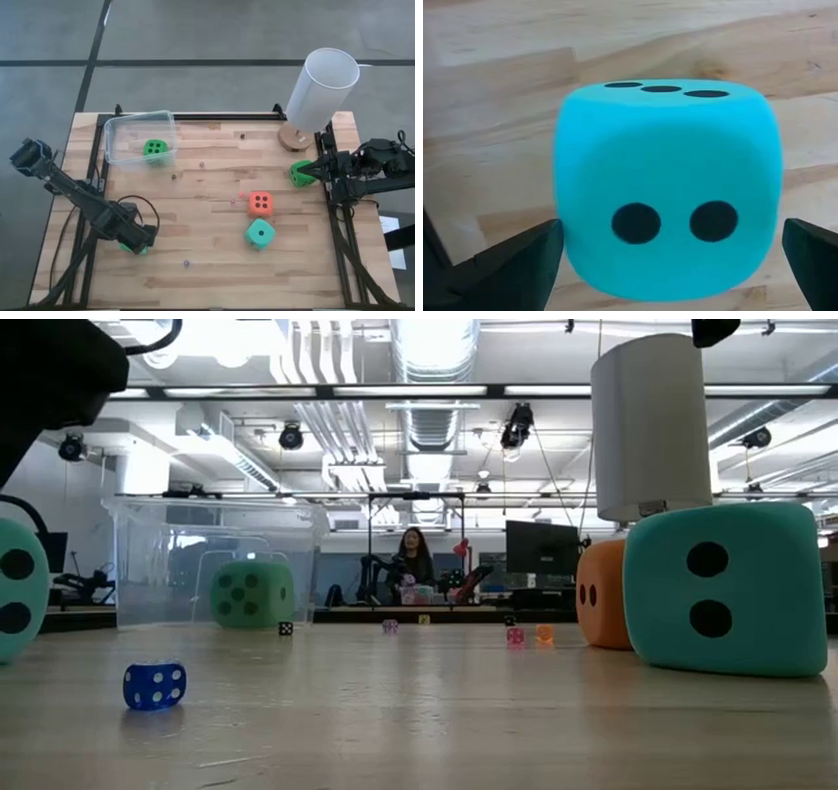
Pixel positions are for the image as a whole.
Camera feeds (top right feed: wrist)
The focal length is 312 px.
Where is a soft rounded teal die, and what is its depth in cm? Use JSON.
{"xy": [667, 187], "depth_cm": 9.3}
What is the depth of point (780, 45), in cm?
15.7
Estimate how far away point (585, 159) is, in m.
0.093
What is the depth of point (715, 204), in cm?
9.5
